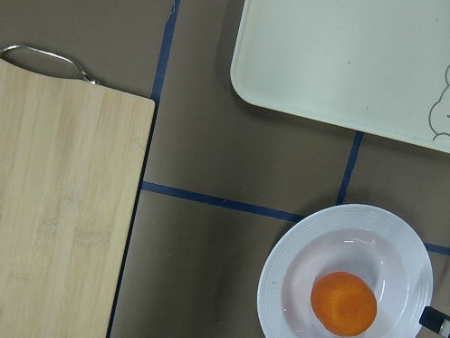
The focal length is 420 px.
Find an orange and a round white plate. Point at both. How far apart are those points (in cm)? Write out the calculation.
Orange: at (342, 299), depth ≈ 47.2 cm
Round white plate: at (363, 240), depth ≈ 51.8 cm
Difference across the image ≈ 7.3 cm
Depth difference = 51.8 - 47.2 = 4.6 cm
Distance = √(difference across the image² + depth difference²) = √(7.3² + 4.6²) = 8.6 cm
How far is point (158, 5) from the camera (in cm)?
44.9
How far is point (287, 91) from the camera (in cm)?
48.3
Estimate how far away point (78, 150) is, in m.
0.455
